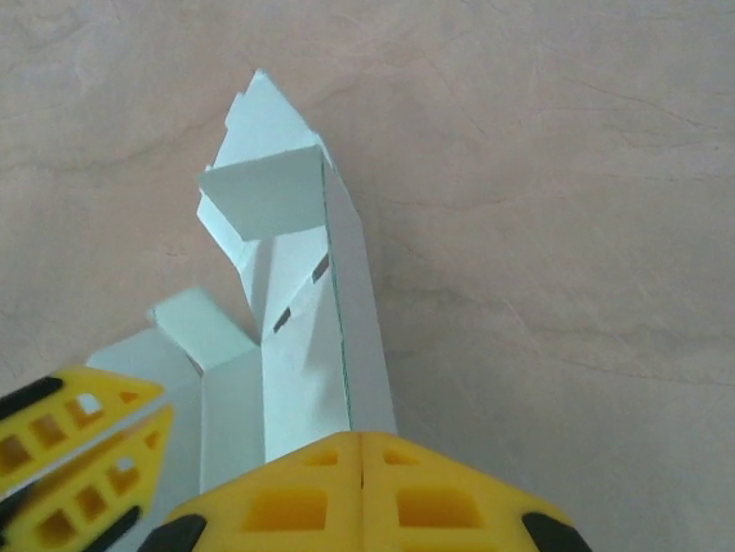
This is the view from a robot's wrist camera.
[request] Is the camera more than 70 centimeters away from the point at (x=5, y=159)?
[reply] no
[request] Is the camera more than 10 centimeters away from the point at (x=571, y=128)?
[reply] yes
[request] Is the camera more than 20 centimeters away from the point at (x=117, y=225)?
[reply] yes
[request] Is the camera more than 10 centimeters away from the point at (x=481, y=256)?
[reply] yes
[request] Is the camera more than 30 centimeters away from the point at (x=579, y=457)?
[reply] no
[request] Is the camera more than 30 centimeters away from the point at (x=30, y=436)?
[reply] no
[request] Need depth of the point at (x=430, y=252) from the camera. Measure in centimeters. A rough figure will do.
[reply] Roughly 23 centimeters from the viewpoint.
